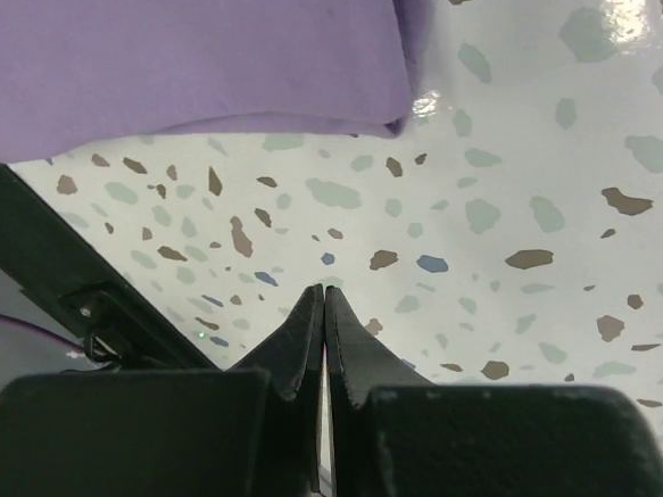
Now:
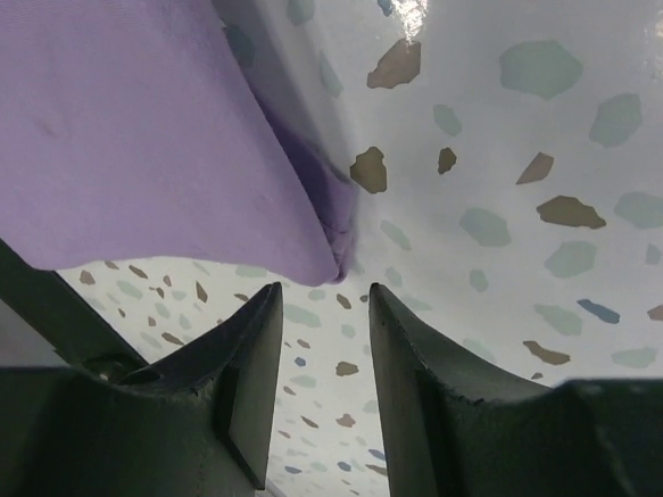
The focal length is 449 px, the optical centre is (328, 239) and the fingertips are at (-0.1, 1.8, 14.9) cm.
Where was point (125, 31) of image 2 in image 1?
out of view
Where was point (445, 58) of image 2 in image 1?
out of view
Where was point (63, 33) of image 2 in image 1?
out of view
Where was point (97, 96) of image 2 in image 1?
out of view
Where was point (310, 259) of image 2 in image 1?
[386, 90]
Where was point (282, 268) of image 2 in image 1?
[347, 111]
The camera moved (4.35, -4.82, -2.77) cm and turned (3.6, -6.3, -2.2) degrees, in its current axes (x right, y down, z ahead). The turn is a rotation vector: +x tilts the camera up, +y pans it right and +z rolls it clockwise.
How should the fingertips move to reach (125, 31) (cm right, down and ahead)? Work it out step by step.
In image 1: out of view, so can't triangulate
Estimated depth ≈ 13.6 cm
Right of the camera = (x - centre x) × depth / focal length = (125 - 328) × 13.6 / 449 = -6.1 cm
Down from the camera = (y - centre y) × depth / focal length = (31 - 239) × 13.6 / 449 = -6.3 cm
Offset = (right, down, depth) - fingertips = (-6.1, -6.3, 13.6) - (-0.1, 1.8, 14.9) = (-6.0, -8.1, -1.3) cm
If I closed now, would that point be between the fingertips? no
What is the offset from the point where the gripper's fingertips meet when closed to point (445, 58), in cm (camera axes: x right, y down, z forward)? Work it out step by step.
In image 1: out of view, so can't triangulate
Estimated depth ≈ 13.0 cm
Right of the camera = (x - centre x) × depth / focal length = (445 - 328) × 13.0 / 449 = 3.4 cm
Down from the camera = (y - centre y) × depth / focal length = (58 - 239) × 13.0 / 449 = -5.2 cm
Offset = (right, down, depth) - fingertips = (3.4, -5.2, 13.0) - (-0.1, 1.8, 14.9) = (3.5, -7.0, -1.9) cm
If I closed now, would that point be between the fingertips? no
